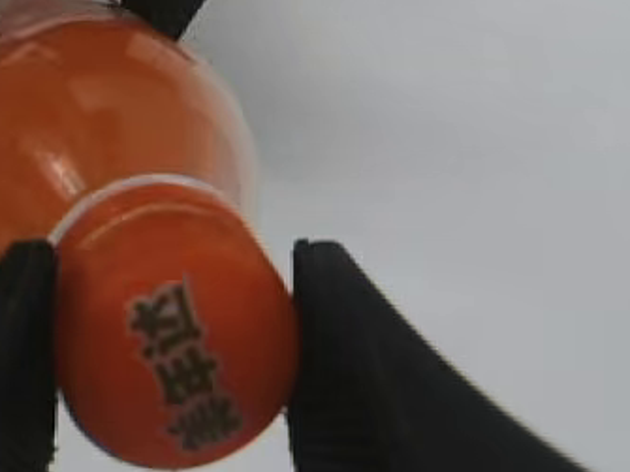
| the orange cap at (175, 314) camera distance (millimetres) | 105 |
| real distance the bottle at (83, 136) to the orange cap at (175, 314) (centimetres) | 4.6 |
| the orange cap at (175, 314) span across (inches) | 1.1 |
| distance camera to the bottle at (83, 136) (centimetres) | 14.4 |
